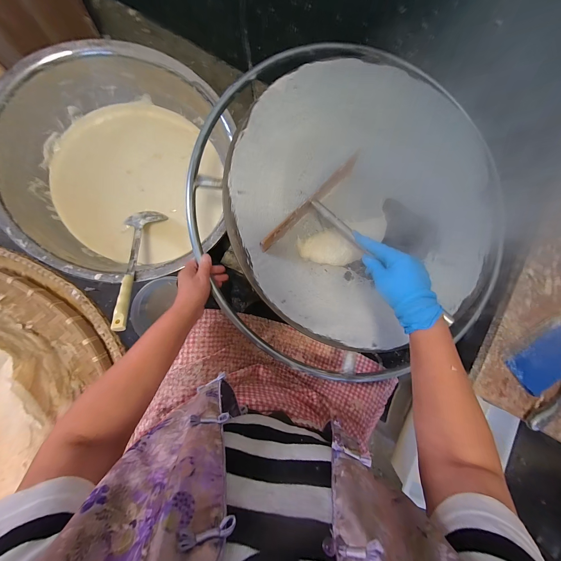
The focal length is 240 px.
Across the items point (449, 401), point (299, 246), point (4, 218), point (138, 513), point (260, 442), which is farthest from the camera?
point (4, 218)

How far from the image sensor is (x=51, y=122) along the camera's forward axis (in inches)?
23.69

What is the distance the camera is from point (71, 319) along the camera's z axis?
1.661ft

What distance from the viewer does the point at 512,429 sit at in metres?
0.679

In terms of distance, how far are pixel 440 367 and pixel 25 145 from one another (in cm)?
96.0

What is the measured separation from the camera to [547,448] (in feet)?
4.079

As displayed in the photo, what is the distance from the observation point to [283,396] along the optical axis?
1.528 ft

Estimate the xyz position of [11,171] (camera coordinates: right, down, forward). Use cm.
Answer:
(-61.0, -24.7, 54.7)

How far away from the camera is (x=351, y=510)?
0.196 metres

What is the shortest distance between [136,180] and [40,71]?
0.851ft

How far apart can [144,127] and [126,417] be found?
2.436 feet

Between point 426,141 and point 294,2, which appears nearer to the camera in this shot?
point 426,141

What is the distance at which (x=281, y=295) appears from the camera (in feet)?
1.432

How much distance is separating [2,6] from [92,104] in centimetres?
25.1

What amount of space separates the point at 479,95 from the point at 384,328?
1191 mm

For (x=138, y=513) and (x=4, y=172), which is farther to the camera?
(x=4, y=172)

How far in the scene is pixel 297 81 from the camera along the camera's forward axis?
45.0 cm

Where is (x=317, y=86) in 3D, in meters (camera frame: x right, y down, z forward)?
(0.068, -0.361, 0.448)

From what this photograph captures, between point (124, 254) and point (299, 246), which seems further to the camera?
point (124, 254)

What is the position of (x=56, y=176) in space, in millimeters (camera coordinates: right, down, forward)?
(-587, -273, 631)

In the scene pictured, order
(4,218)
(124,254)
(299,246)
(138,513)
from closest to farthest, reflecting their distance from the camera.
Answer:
(138,513), (299,246), (4,218), (124,254)

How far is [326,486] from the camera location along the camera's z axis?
9.05 inches

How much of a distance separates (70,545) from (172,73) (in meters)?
0.808
